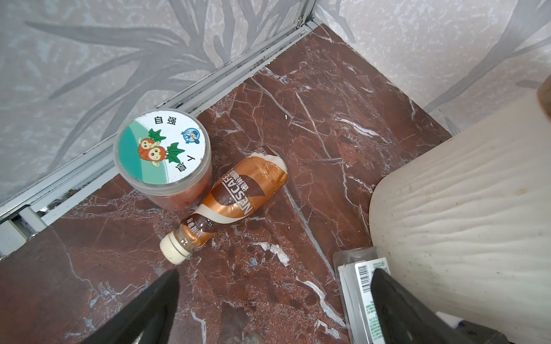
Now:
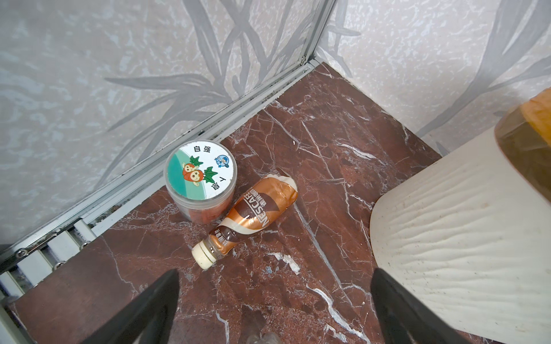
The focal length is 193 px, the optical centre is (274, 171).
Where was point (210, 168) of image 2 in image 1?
[175, 145]
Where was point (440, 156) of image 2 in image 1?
[449, 133]
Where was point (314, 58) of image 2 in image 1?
[312, 19]
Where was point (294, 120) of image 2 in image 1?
[287, 91]
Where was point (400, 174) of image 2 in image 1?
[405, 153]
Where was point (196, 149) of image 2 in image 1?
[158, 120]
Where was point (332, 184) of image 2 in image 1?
[329, 164]
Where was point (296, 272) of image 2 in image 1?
[285, 263]
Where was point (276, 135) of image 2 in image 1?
[266, 108]
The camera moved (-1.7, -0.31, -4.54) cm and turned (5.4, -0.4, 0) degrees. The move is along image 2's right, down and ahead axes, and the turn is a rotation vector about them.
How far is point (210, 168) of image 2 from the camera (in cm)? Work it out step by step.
In image 1: (175, 145)
Lens distortion: small
With the camera's turn undone = (175, 145) rotated by (-5.4, 0.4, 0) degrees = (177, 163)
Shift in x = 177 - 210 = -33 px
Pixels from centre = 177 - 274 = -97 px
Depth = (focal length * move right - pixels from centre * move ahead) / shift = (193 * (-1.7) - (-97) * (-4.54)) / (-33) = (-328.1 - 440.38) / (-33) = -768.48 / (-33) = 23.3 cm
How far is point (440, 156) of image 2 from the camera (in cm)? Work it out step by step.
In image 1: (449, 133)
Lens distortion: small
With the camera's turn undone = (449, 133) rotated by (-5.4, 0.4, 0) degrees = (449, 151)
Shift in x = 449 - 440 = 9 px, too small to triangulate
Estimated depth ≈ 51.2 cm
